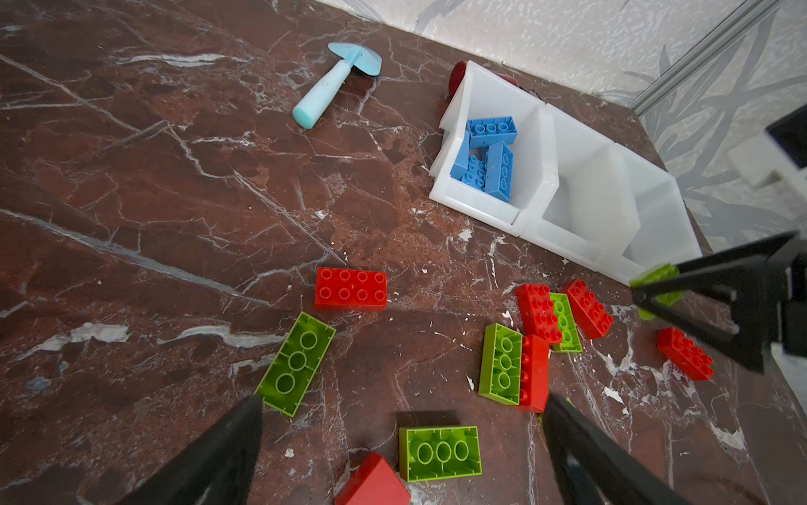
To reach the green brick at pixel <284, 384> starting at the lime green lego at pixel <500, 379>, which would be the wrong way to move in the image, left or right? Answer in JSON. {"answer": "right"}
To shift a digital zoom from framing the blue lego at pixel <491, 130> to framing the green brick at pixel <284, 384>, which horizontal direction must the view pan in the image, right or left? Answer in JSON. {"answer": "left"}
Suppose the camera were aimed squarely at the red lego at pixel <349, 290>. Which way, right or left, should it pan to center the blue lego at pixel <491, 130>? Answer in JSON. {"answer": "right"}
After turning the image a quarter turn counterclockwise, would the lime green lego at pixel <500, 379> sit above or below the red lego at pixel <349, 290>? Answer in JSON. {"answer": "above"}
